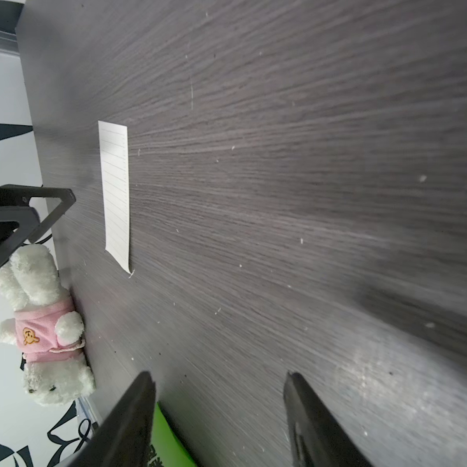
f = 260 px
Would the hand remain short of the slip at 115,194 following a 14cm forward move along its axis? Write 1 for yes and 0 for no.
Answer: 1
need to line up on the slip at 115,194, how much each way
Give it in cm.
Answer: Aiming the tool tip at the slip at 115,194 without moving forward requires 12.0cm to the left and 0.1cm up.
